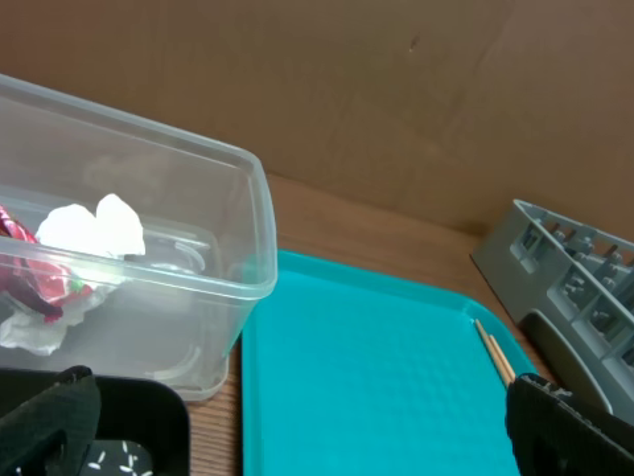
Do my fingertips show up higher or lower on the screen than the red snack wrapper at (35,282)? lower
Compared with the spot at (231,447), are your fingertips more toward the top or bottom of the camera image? top
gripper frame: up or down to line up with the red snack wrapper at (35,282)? down
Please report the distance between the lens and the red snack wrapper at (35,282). around 20.2 cm
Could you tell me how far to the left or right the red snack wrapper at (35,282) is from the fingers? left: 12.7 cm
